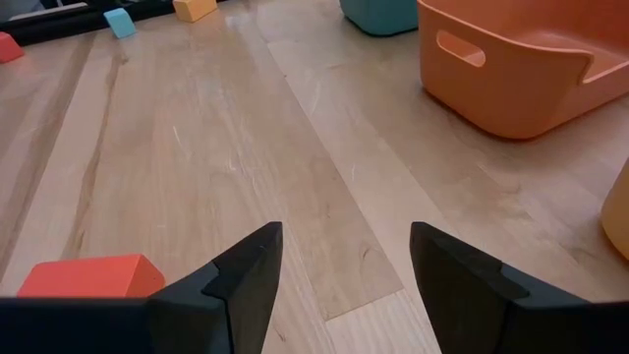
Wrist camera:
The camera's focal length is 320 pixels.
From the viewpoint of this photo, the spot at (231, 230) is 213 millimeters away.
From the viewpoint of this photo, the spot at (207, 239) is 210 millimeters away.
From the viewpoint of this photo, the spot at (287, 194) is 230 millimeters away.
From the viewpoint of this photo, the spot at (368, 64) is 344 millimeters away.
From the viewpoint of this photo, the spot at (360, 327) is 162 millimeters away.
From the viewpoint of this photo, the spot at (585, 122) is 247 millimeters away.
